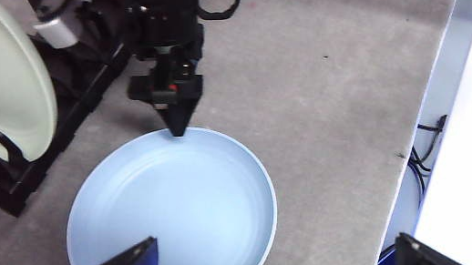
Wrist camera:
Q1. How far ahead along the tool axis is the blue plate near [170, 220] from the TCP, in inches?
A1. 10.1 in along the approach axis.

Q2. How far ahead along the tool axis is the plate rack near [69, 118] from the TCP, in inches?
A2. 13.2 in along the approach axis.

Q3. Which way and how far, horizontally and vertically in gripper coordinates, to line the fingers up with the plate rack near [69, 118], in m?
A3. It's 0.231 m to the left and 0.041 m down in the gripper's frame.

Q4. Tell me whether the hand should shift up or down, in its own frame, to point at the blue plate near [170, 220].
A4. Move the gripper down.

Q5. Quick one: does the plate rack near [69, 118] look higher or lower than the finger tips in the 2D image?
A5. In the 2D image, the plate rack near [69, 118] appears higher than the finger tips.

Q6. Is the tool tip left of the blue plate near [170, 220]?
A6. no

